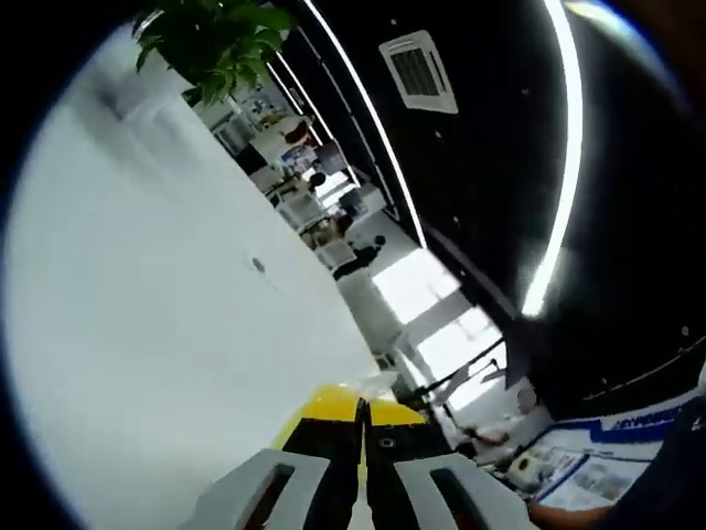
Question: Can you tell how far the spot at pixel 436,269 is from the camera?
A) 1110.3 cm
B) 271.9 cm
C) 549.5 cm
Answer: C

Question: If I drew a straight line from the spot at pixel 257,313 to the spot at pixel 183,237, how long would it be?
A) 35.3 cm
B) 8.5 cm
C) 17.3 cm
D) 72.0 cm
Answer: C

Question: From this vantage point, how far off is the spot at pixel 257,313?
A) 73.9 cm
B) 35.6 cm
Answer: B

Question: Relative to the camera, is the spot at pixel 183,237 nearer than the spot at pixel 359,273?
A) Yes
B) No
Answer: A

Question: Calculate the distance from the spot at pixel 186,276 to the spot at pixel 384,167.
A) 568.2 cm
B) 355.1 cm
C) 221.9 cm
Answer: A

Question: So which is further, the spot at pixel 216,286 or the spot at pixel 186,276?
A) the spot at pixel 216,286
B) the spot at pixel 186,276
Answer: A

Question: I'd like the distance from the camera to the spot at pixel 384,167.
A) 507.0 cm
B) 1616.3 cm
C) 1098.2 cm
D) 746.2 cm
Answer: A

